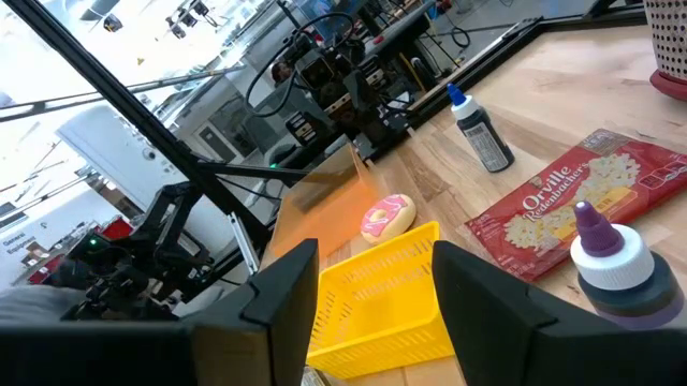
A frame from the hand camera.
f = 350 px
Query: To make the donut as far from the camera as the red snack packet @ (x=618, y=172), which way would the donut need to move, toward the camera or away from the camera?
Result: toward the camera
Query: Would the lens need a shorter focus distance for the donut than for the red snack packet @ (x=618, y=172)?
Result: no
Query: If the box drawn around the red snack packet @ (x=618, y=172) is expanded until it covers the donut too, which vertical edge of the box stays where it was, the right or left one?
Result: right
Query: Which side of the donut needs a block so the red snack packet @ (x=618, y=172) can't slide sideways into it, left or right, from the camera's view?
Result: right
